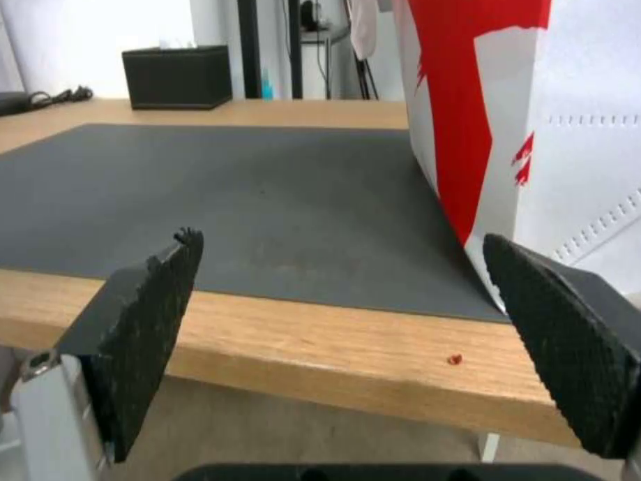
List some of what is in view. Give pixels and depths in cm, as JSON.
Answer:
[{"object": "tiny red scrap", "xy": [456, 359], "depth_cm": 22.7}]

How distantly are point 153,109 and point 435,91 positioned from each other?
0.726m

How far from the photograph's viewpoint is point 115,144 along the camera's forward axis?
1.880ft

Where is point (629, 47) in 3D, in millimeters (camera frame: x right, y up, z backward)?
(172, 81, -189)

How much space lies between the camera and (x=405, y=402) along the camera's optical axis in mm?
220

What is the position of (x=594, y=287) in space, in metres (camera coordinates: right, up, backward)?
(0.074, -0.009, -0.091)

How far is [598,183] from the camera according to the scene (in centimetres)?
21.4

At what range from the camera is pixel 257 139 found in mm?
577

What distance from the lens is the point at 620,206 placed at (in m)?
0.219

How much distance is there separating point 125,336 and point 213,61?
787 millimetres

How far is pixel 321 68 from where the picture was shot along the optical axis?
6.304 feet

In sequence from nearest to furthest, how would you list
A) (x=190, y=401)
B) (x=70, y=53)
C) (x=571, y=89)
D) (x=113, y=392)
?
(x=113, y=392) < (x=571, y=89) < (x=70, y=53) < (x=190, y=401)

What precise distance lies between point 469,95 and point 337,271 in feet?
0.468

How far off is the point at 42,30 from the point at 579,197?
1.222 metres

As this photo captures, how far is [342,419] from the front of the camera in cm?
109.3

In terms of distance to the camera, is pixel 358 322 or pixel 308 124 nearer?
pixel 358 322

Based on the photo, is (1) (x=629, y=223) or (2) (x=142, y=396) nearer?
(2) (x=142, y=396)

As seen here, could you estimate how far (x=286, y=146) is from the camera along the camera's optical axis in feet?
1.772
